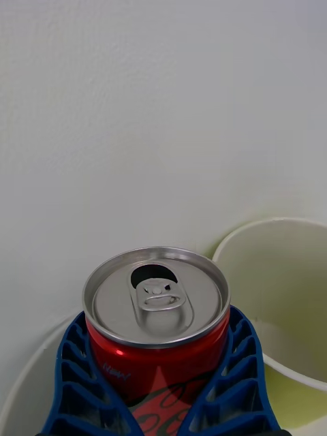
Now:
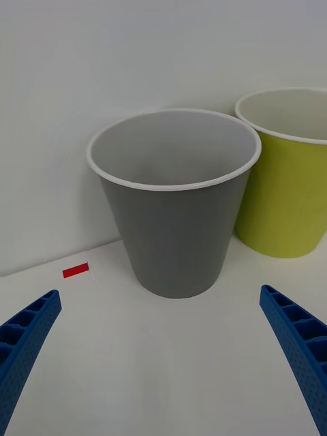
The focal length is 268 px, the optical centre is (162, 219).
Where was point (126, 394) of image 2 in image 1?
out of view
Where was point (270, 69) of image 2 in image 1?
[242, 208]
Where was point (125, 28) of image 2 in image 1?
[28, 238]
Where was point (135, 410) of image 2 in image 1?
out of view
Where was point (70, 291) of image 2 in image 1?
out of view
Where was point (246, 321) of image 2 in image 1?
out of view
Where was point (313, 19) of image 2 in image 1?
[285, 148]
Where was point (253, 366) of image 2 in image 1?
out of view
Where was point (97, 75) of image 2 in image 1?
out of view
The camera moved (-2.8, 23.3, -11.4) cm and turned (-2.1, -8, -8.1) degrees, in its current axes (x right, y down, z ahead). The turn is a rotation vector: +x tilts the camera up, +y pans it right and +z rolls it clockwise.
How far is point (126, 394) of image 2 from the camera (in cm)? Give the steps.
Same point in image 1: out of view, so can't triangulate
Depth ≈ 32.1 cm
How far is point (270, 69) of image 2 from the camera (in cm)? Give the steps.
Same point in image 1: (242, 208)
Lens distortion: small
Corrected for the turn = (242, 208) rotated by (2.1, 8, 8.1) degrees = (286, 212)
Disparity in y = 212 - 69 = 143 px
Pixels from centre = 212 - 219 = -7 px
Depth = (focal length × move down - pixels from centre × move ahead) / disparity = (268 × 23.3 - (-7) × (-11.4)) / 143 = (6244.4 - 79.8) / 143 = 6164.6 / 143 = 43.1 cm
